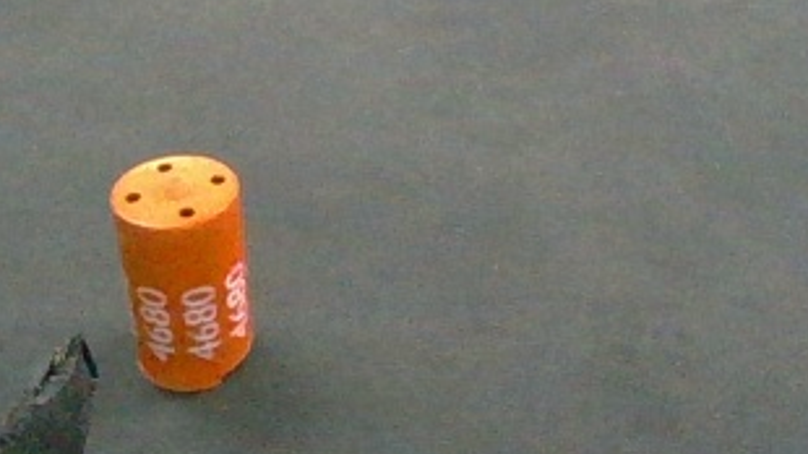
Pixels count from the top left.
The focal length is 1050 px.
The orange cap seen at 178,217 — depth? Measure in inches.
14.1 inches
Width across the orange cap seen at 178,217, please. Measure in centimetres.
4.1 centimetres
